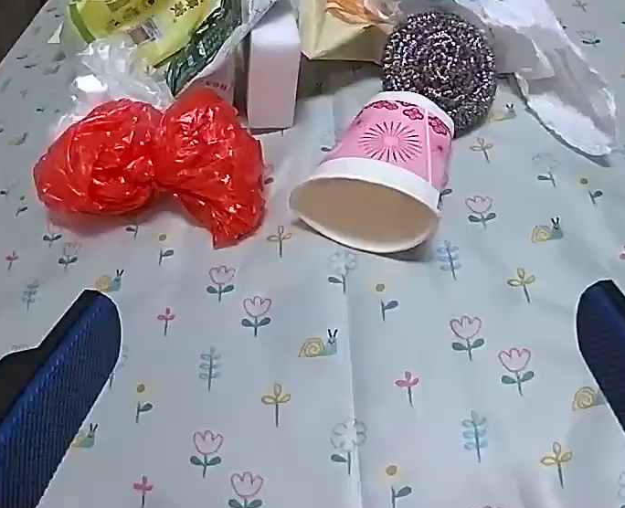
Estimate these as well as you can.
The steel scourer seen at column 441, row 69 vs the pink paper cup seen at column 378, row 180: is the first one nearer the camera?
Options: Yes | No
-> No
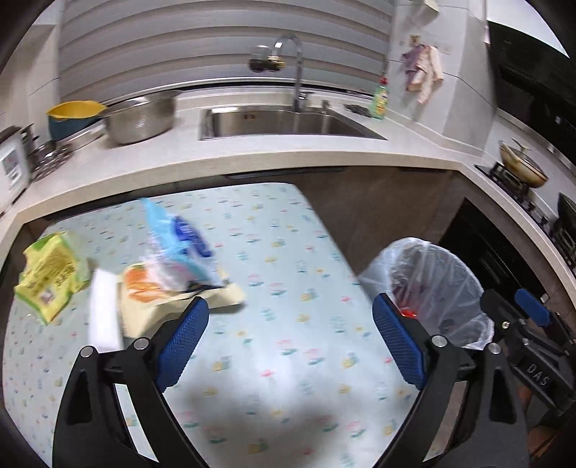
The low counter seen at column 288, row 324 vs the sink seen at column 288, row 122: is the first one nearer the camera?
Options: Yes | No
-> Yes
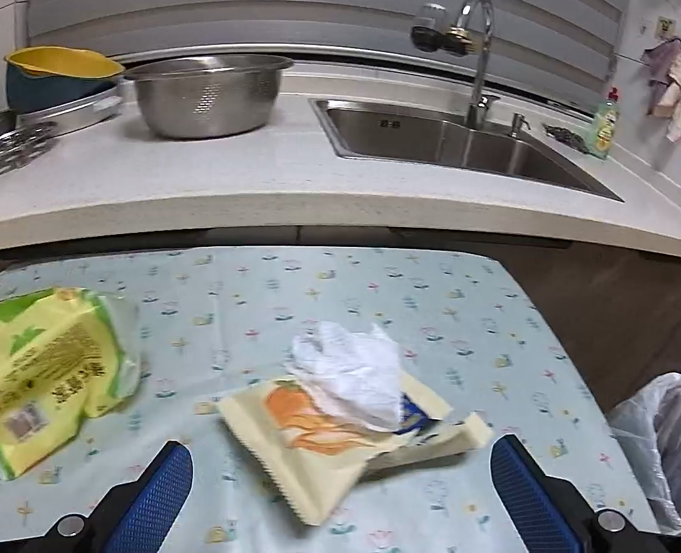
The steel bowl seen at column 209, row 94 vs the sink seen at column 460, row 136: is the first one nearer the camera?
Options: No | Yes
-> Yes
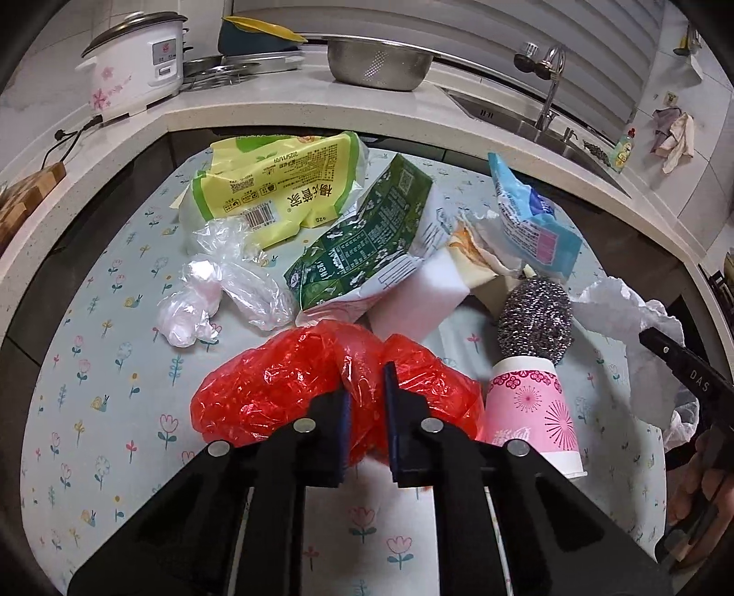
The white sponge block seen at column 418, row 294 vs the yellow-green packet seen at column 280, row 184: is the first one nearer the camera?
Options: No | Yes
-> Yes
